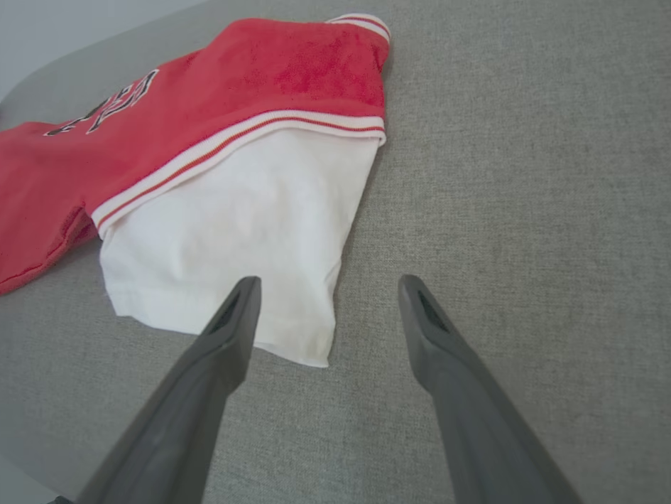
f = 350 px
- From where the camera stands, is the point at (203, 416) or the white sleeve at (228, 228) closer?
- The point at (203, 416)
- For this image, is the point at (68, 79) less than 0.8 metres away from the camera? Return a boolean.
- True
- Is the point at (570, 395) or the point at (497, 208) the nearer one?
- The point at (570, 395)
